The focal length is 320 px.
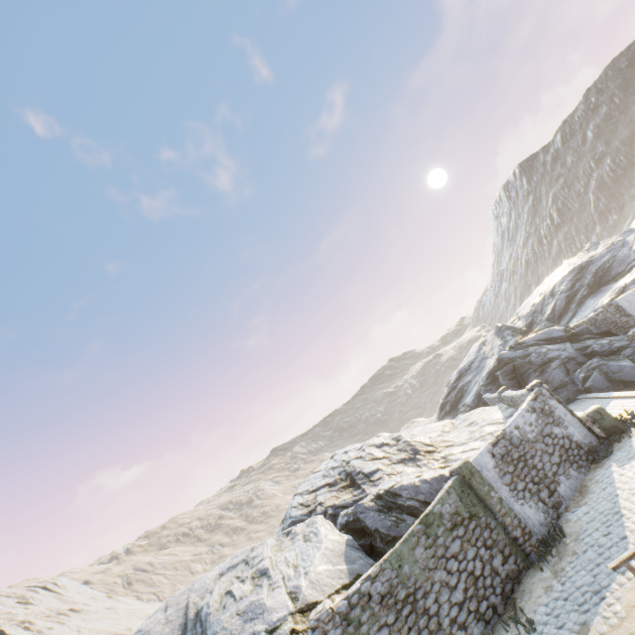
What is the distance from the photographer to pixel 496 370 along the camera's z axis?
80.9ft

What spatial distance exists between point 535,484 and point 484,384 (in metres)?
15.4

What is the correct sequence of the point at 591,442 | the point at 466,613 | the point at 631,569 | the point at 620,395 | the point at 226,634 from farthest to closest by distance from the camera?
the point at 620,395 > the point at 591,442 > the point at 226,634 > the point at 466,613 > the point at 631,569

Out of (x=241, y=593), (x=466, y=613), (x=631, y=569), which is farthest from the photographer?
(x=241, y=593)

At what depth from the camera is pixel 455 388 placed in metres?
32.9

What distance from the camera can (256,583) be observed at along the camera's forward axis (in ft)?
36.2

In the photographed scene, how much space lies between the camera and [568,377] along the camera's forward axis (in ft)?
66.2

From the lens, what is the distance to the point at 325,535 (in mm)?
12492

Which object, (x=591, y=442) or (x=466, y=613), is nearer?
(x=466, y=613)

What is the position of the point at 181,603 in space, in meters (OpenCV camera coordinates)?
(-5.52, 11.57, 12.84)

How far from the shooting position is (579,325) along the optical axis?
23.5 metres

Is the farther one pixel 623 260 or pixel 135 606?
pixel 135 606

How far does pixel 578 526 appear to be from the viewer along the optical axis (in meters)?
9.77

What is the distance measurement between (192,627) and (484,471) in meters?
11.5

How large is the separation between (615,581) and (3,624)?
42.4 meters

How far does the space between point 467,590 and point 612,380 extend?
16.4 metres

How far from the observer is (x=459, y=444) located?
18.2m

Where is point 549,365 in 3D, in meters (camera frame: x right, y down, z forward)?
(15.48, 3.22, 21.22)

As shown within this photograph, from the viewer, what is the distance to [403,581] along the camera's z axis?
8.96 m

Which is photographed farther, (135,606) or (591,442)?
(135,606)

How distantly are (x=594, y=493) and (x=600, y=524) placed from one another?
175 cm

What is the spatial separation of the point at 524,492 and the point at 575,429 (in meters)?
4.18

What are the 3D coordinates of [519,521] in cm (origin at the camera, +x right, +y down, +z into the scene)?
(658, 664, 1034)
